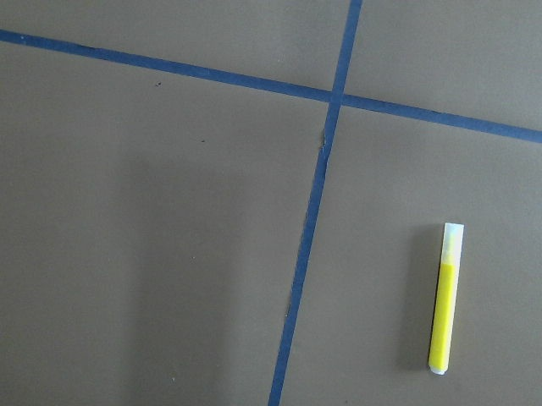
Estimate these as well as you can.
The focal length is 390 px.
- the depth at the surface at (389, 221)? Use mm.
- 353 mm from the camera.
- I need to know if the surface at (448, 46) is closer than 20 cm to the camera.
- no
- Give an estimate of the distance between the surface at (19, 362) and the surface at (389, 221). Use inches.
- Best guess: 14.5 in.
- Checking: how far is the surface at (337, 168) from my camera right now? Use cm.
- I'd say 35.2 cm.
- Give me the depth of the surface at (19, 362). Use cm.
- Roughly 36.4 cm.
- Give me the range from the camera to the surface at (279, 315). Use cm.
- About 35.8 cm.
